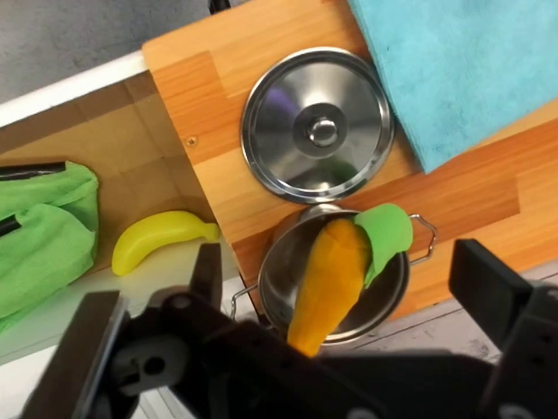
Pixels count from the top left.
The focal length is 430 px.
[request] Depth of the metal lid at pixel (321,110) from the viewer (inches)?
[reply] Looks like 10.3 in.
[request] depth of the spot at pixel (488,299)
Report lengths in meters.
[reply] I'd estimate 0.138 m.
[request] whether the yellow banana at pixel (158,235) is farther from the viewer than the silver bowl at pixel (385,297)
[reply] yes
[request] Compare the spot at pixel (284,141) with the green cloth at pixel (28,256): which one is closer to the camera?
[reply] The spot at pixel (284,141), it seems.
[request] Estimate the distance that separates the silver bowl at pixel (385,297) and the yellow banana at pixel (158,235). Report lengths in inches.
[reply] approx 7.6 in
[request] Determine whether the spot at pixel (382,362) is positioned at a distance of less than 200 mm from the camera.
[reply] yes
